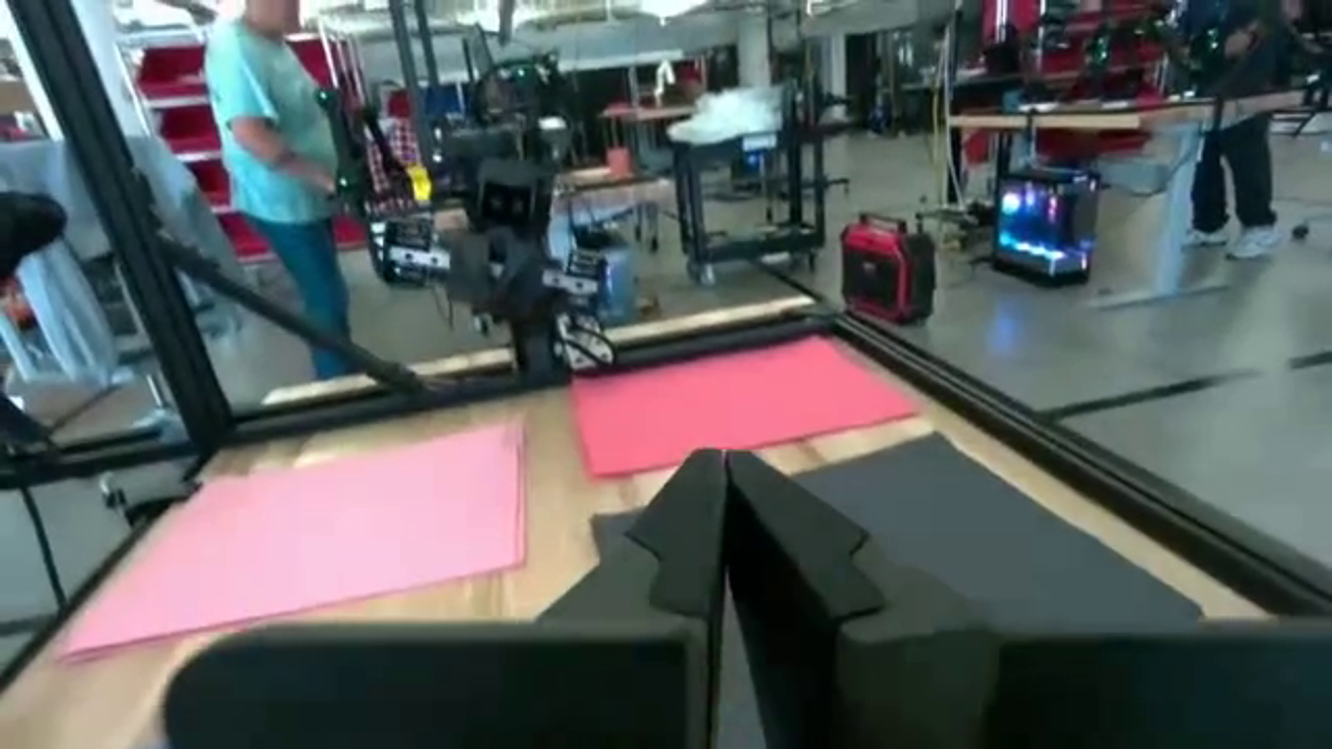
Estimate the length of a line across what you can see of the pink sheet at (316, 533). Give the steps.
True size ≈ 32.4 cm
Endpoints: (115, 574), (523, 492)
Size in the image = √((523 − 115)² + (574 − 492)²) = 416 px
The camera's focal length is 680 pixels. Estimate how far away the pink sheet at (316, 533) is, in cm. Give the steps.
Distance from the camera = focal length × true size / size in the image = 680 × 32.4 / 416 = 53.0 cm
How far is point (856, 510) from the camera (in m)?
0.49
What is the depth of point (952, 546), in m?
0.44
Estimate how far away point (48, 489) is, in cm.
73.8
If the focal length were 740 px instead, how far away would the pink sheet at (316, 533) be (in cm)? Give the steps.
Distance from the camera = focal length × true size / size in the image = 740 × 32.4 / 416 = 57.6 cm
